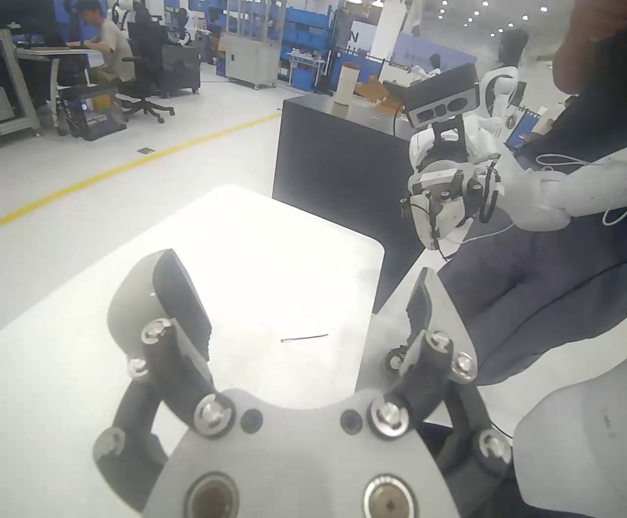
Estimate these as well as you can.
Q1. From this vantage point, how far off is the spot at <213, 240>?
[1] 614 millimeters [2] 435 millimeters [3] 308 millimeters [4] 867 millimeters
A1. 1

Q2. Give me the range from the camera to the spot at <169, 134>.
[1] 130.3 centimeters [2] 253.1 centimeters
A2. 2

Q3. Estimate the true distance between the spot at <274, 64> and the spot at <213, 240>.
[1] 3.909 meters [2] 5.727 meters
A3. 2

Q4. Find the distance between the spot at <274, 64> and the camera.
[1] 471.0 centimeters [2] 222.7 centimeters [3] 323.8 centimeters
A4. 1

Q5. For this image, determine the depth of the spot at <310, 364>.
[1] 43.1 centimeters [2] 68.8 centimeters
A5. 1

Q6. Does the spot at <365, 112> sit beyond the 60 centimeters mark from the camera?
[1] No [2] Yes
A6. 2

